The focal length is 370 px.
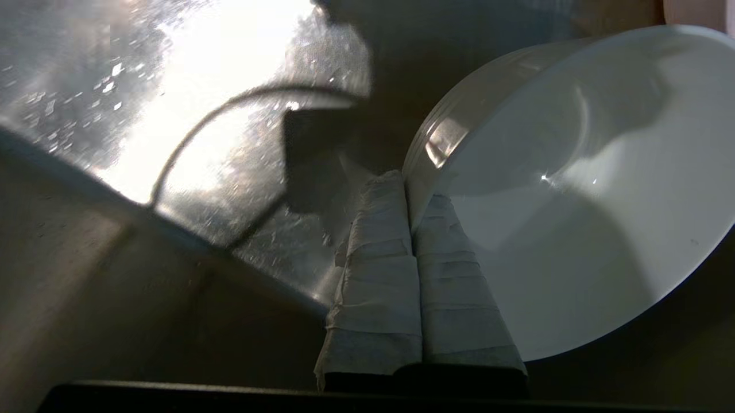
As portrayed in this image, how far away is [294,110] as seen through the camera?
0.183 metres

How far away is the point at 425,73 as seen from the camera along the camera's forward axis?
0.192 m

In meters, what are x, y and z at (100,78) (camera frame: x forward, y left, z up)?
(0.161, 0.118, 0.057)

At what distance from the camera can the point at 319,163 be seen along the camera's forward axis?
0.634 ft

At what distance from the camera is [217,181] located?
0.184 metres

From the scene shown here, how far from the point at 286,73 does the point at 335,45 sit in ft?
0.090

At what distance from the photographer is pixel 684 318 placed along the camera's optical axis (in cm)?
18.7

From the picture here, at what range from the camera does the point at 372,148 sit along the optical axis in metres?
0.197

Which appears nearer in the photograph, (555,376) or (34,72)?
(34,72)

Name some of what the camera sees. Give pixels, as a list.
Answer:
- white bowl (573, 190)

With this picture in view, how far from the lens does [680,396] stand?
17.5 centimetres

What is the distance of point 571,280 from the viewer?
18.5cm

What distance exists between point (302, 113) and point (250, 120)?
26mm

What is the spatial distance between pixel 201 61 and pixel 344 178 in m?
0.087

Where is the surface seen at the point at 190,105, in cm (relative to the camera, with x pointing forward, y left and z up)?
(17.2, 8.4, 4.8)
